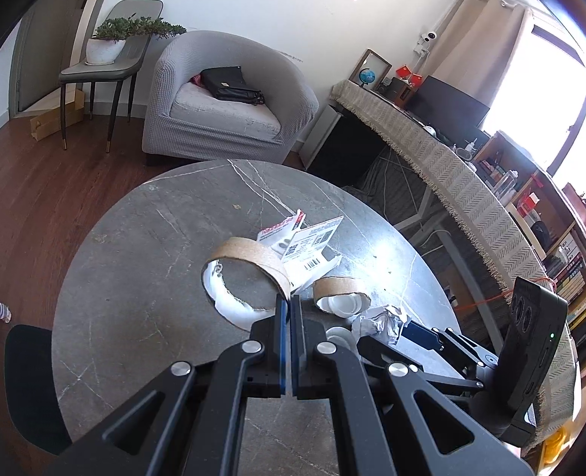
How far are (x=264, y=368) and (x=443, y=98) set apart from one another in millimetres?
1701

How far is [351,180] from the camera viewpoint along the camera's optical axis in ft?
5.584

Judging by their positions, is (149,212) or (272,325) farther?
(149,212)

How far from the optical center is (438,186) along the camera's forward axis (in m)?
0.786

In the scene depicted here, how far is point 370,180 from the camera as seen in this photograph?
5.481 ft

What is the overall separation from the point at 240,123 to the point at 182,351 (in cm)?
91.4

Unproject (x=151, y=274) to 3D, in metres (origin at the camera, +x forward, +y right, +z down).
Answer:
(0.145, -0.103, 0.026)

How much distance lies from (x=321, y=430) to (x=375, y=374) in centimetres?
10.4

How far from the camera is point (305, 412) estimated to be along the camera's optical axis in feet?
0.424

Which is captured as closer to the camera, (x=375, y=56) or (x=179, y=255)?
(x=179, y=255)

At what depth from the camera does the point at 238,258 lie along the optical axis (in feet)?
0.371

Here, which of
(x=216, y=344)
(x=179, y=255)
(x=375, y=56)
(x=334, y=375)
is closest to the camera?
(x=334, y=375)

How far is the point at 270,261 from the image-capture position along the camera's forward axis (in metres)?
0.121

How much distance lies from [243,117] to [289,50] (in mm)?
742

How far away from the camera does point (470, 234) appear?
0.654 metres

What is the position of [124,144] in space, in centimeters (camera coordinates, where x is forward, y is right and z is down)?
(92.6, -89.1, -50.4)

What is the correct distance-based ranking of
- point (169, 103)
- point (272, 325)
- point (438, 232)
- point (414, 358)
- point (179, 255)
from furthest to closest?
point (438, 232)
point (169, 103)
point (414, 358)
point (179, 255)
point (272, 325)

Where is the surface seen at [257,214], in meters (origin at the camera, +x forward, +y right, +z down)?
(0.242, -0.037, -0.025)

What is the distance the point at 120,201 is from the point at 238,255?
14.5cm

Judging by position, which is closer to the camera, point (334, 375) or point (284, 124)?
point (334, 375)

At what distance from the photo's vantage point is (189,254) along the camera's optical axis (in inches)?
6.78

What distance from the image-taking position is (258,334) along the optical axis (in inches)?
3.53

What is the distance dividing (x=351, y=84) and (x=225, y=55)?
82.4 centimetres
